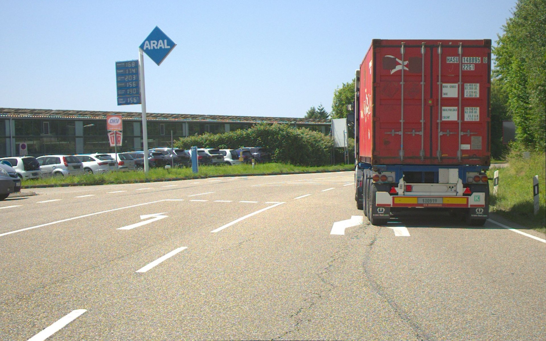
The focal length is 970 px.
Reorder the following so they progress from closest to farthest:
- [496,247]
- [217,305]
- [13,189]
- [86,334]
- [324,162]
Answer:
1. [86,334]
2. [217,305]
3. [496,247]
4. [13,189]
5. [324,162]

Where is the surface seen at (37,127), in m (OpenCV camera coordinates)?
(-18.46, -3.08, 76.98)

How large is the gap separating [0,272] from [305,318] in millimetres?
4686

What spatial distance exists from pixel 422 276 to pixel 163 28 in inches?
1593

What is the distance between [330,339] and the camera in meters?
8.17

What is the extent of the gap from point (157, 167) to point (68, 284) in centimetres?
4072

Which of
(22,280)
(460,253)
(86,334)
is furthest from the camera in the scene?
(460,253)

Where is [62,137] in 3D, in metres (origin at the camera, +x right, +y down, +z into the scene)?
(-15.34, -2.18, 71.84)

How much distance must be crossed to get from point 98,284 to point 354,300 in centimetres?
303

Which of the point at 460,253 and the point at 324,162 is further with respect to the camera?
the point at 324,162

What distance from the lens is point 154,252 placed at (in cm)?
1485

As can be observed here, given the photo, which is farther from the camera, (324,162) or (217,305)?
(324,162)

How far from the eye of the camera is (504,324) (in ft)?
29.0

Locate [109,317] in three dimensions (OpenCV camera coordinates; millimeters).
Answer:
(-1491, 1378, 8962)

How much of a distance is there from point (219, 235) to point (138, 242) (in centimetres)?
205

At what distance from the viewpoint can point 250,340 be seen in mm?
8019

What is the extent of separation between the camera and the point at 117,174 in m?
50.3

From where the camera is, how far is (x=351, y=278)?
12105mm

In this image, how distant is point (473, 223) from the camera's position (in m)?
21.2

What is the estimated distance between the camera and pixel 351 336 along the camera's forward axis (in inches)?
324

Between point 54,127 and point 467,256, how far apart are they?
64.7 metres

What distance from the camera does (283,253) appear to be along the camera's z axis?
15064mm

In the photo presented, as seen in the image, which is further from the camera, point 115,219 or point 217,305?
point 115,219
